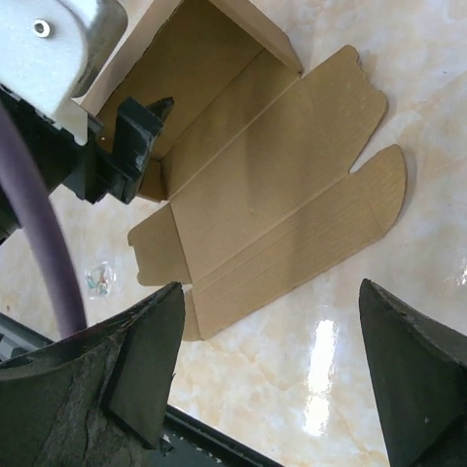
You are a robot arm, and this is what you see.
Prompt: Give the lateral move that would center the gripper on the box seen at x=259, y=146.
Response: My estimate is 1.4 centimetres to the left.

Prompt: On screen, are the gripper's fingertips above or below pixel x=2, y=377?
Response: The gripper's fingertips appear above pixel x=2, y=377 in the 2D image.

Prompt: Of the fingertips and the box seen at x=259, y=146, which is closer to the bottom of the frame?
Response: The fingertips are nearer the bottom of the frame than the box seen at x=259, y=146.

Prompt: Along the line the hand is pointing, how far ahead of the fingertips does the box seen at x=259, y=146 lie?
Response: 17.3 centimetres ahead.

